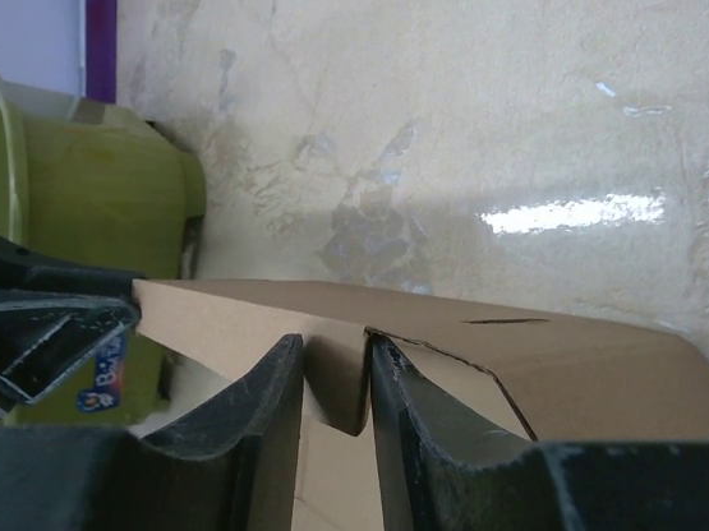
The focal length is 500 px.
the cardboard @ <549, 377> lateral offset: 5.1 centimeters to the right.
